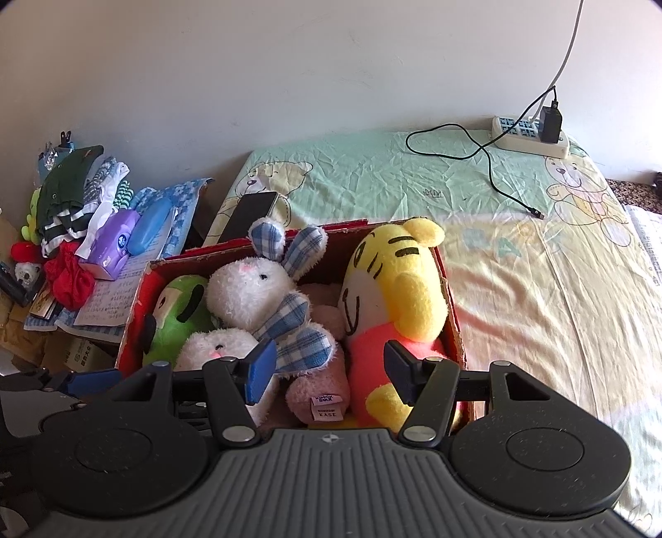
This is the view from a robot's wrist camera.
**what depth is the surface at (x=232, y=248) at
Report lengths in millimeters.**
roughly 282 mm

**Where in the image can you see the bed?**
(x=517, y=257)

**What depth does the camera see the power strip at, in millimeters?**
roughly 471 mm

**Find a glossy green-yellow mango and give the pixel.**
No glossy green-yellow mango in view, so I can't say.

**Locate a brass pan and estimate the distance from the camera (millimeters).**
I don't see a brass pan.

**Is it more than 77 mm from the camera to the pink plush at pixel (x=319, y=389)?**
yes

